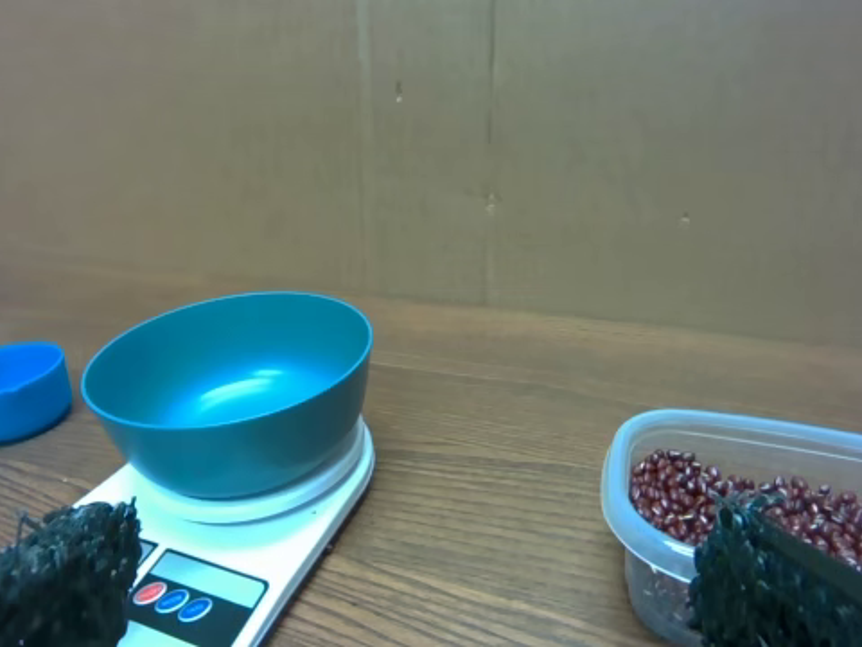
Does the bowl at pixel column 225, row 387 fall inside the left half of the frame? yes
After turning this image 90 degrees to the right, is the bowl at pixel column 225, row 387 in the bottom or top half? top
